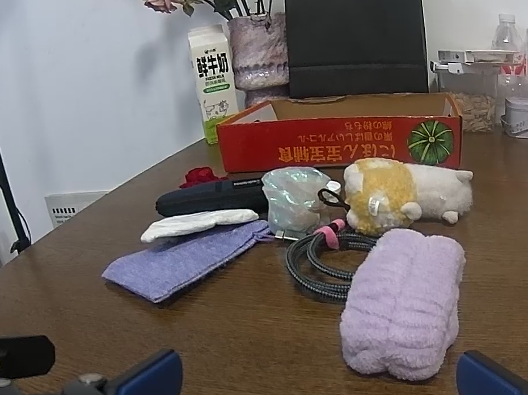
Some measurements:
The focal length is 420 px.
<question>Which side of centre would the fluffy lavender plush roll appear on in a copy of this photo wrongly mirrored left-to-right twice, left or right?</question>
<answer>Right.</answer>
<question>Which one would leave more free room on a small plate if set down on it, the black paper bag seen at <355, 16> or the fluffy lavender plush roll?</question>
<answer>The fluffy lavender plush roll.</answer>
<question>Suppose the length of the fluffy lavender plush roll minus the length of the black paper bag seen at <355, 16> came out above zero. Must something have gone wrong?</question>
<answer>Yes.</answer>
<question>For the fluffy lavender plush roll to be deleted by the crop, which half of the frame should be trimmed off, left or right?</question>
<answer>Right.</answer>
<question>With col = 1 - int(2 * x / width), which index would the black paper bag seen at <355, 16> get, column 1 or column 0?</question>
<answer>Column 0.</answer>
